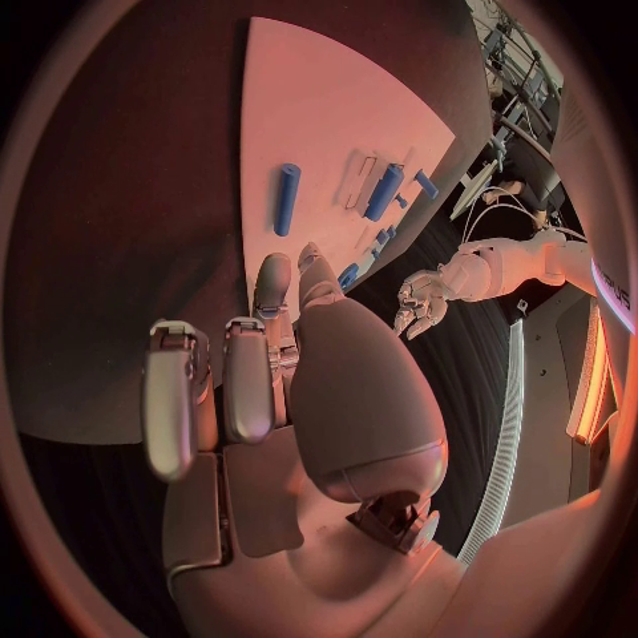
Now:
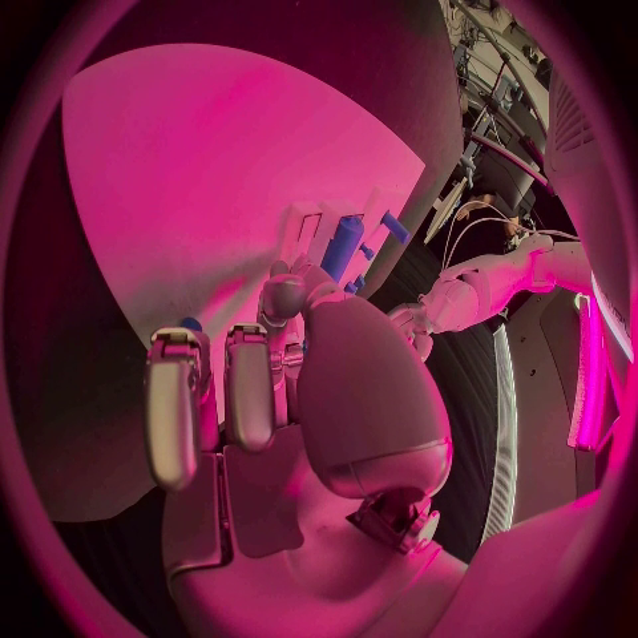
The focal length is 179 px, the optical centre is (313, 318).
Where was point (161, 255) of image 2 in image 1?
[276, 155]
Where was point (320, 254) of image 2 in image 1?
[369, 192]
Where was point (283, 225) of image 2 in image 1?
[349, 161]
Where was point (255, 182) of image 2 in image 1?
[340, 125]
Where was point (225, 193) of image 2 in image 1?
[322, 127]
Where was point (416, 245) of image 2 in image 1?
[442, 219]
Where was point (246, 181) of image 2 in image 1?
[335, 123]
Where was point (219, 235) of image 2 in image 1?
[312, 155]
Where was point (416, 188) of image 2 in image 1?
[446, 157]
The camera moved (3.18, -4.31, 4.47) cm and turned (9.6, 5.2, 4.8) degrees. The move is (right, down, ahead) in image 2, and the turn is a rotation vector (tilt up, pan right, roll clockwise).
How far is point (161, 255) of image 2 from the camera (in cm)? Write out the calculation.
In image 1: (276, 155)
Lens distortion: too large to triangulate
Depth by eye ≈ 6.5 cm
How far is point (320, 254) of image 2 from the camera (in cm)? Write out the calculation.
In image 1: (369, 192)
Lens distortion: too large to triangulate
Depth by eye ≈ 15.0 cm
